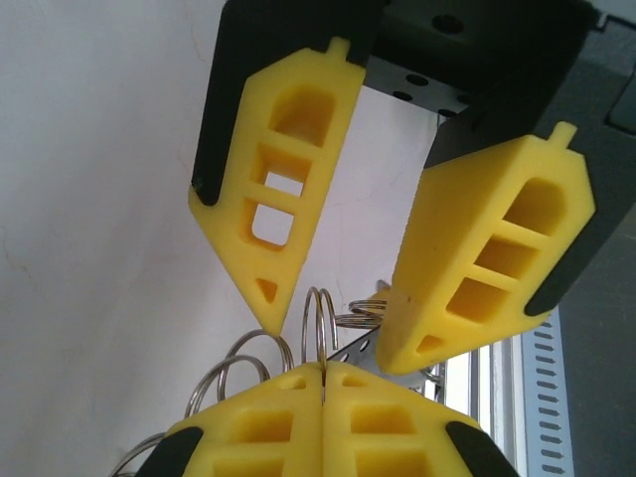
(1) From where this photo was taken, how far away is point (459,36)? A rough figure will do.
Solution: The depth is 3 in.
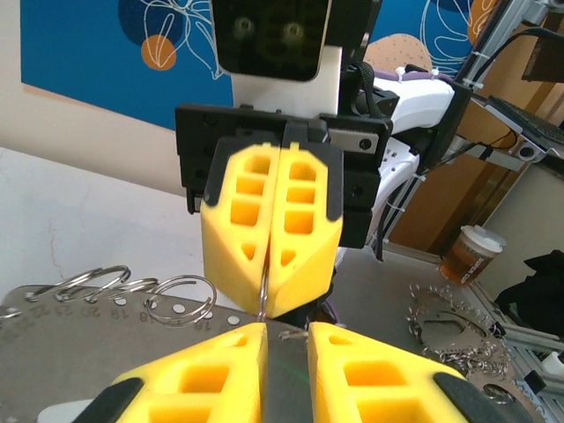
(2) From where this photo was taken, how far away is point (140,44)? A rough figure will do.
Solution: The depth is 24 in.
